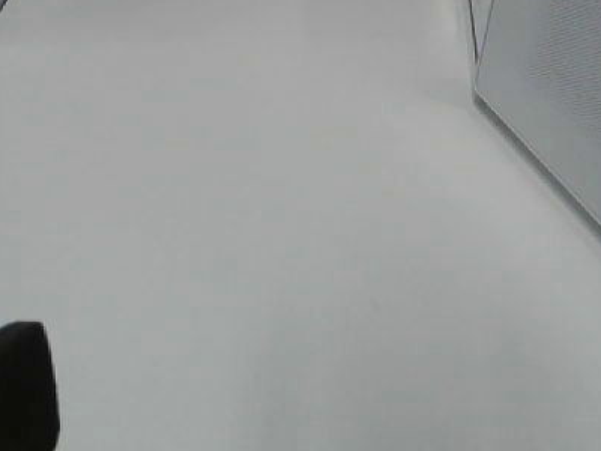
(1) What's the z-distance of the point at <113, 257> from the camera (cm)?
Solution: It's 44.9 cm away.
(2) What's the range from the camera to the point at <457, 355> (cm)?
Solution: The point at <457, 355> sits about 40.0 cm away.
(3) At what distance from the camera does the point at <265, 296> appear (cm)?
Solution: Its depth is about 42.8 cm.
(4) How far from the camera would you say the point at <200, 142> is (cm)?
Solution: Close to 50.8 cm.
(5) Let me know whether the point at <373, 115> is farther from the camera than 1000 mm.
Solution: no
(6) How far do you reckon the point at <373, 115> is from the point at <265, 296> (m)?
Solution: Estimated: 0.166 m.
